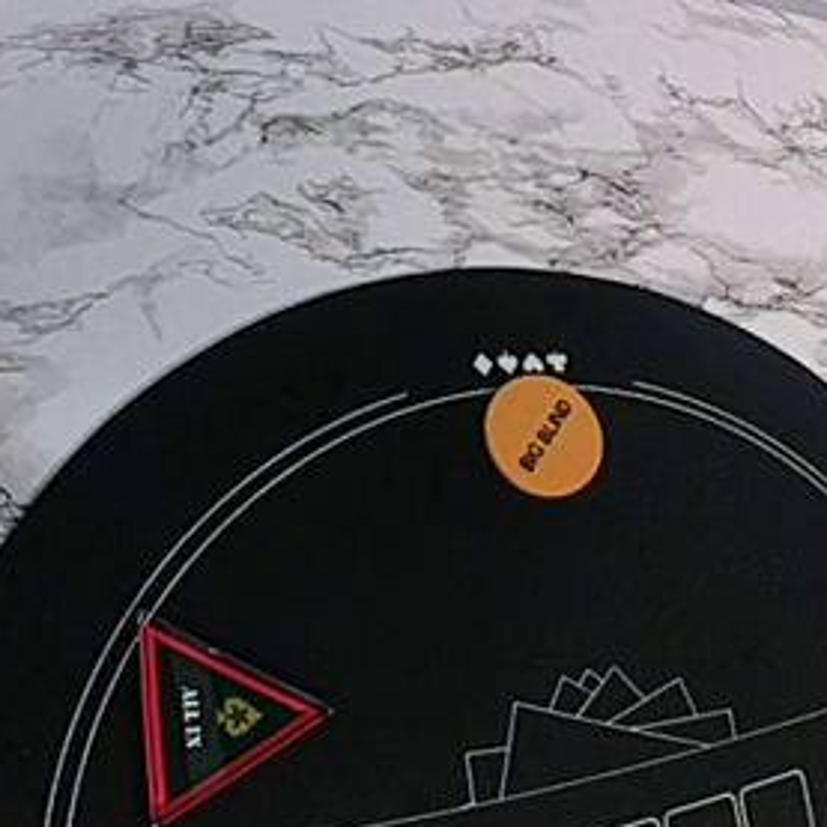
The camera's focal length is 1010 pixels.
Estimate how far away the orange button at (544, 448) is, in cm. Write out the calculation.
Real span ≈ 4.7 cm
Endpoints: (544, 377), (544, 497)
Span in the image = 497 - 377 = 120 px
Distance from the camera = focal length × real span / span in the image = 1010 × 4.7 / 120 = 39.6 cm
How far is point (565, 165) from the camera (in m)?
0.449
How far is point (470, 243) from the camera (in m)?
0.413
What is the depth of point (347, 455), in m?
0.353
